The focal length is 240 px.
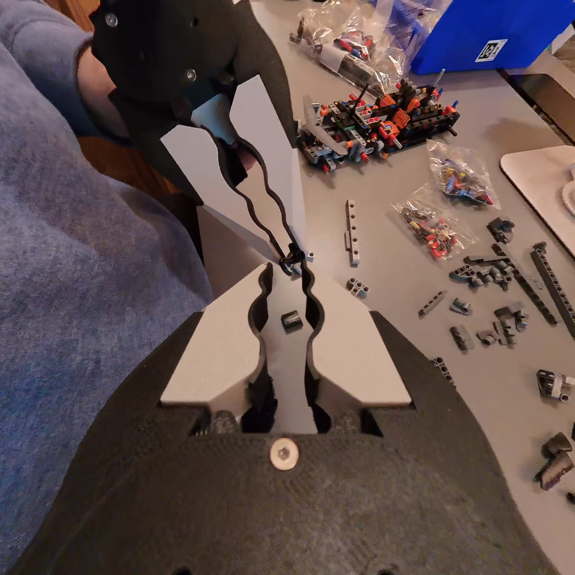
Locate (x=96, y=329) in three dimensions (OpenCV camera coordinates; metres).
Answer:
(-0.085, 0.019, 0.108)

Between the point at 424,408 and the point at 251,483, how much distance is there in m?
0.045

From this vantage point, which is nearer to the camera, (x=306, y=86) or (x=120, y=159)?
(x=306, y=86)

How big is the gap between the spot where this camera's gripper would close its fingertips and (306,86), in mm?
388

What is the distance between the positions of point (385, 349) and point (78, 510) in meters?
0.081

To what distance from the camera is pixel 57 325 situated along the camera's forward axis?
0.309ft

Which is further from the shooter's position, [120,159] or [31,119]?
[120,159]

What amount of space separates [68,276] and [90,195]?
53 mm

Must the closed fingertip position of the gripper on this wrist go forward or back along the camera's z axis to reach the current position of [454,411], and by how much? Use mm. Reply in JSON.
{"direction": "back", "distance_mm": 91}

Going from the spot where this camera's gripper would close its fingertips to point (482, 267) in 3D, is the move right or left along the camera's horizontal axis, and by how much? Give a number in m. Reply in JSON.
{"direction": "right", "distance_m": 0.224}

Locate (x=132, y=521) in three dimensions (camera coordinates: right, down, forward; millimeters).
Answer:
(-26, 40, 41)

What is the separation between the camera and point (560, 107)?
432 mm

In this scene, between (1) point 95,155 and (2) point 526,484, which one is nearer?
(2) point 526,484

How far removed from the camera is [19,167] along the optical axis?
0.329 ft

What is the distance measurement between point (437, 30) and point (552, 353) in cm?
47.5

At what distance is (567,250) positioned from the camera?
11.86 inches

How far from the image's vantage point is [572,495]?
0.192 meters

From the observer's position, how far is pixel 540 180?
0.343 m

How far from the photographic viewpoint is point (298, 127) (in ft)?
1.027

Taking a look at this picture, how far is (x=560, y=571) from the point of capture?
0.177 meters

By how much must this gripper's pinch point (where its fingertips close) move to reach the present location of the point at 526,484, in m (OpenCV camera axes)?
(0.195, 0.175, 0.044)

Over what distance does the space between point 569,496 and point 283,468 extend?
0.301m

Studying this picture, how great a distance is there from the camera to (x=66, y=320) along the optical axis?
97mm

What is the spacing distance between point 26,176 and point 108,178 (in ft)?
0.284

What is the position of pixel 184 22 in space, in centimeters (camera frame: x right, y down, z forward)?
(-5.1, -13.2, 12.0)

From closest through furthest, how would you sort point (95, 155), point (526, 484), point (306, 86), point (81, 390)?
point (81, 390)
point (526, 484)
point (306, 86)
point (95, 155)

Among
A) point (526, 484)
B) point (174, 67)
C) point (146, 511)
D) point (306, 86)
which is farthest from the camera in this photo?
point (306, 86)
